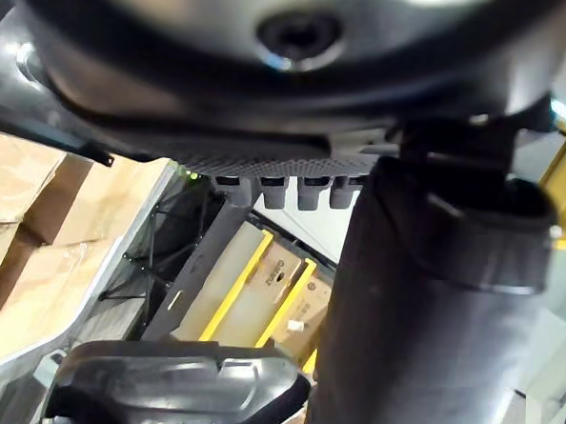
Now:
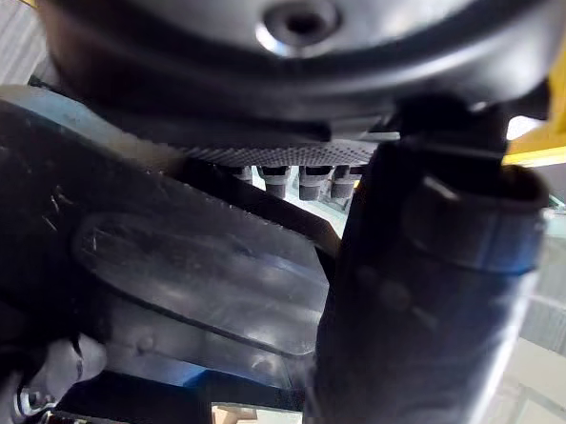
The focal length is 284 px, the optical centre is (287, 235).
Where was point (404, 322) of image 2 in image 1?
on the gripper
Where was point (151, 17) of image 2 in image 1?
on the gripper
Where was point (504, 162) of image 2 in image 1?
on the gripper
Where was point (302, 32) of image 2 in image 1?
on the gripper
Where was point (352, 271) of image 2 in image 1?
on the gripper
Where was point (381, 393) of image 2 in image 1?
on the gripper
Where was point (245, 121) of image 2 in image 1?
on the gripper
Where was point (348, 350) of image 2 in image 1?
on the gripper
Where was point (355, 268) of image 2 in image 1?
on the gripper
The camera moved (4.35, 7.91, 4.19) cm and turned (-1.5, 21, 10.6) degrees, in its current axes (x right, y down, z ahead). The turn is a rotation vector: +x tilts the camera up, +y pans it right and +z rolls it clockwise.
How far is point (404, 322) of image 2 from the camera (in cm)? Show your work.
Match in image 1: it moves with the camera, so can't triangulate
Depth ≈ 5.2 cm
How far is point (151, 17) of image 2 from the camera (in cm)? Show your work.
Match in image 1: it moves with the camera, so can't triangulate
Depth ≈ 4.2 cm
